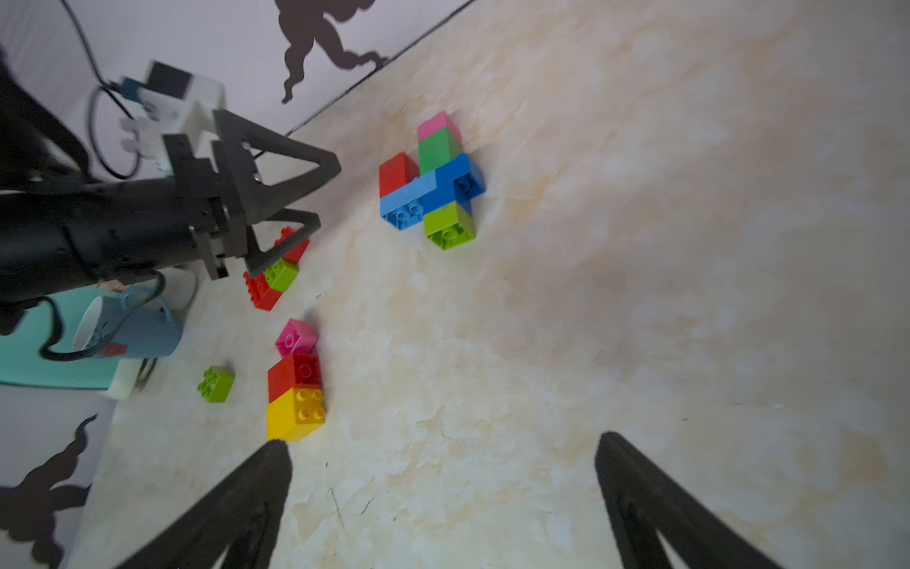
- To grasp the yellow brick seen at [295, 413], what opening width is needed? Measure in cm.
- Approximately 5.4 centimetres
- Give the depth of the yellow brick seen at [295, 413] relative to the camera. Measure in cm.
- Approximately 28.4 centimetres
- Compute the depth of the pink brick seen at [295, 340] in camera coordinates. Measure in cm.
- Approximately 33.5 centimetres
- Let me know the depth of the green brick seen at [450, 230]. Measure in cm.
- Approximately 27.0 centimetres
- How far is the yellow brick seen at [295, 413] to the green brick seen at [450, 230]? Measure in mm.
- Approximately 205 millimetres
